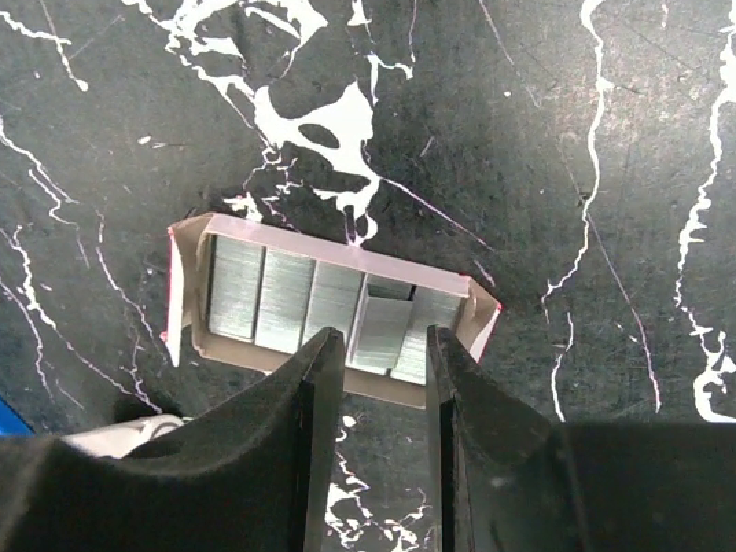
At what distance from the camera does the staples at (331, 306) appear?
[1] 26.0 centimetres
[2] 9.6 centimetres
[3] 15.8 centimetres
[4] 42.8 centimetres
[3] 15.8 centimetres
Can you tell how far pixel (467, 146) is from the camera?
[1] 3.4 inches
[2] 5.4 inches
[2] 5.4 inches
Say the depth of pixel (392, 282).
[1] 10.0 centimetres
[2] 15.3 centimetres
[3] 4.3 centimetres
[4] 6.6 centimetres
[2] 15.3 centimetres
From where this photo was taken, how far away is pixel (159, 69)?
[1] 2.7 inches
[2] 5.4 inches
[2] 5.4 inches
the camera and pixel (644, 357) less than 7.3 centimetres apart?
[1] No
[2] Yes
[1] No
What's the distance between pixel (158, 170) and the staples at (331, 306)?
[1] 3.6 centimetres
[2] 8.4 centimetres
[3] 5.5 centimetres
[3] 5.5 centimetres
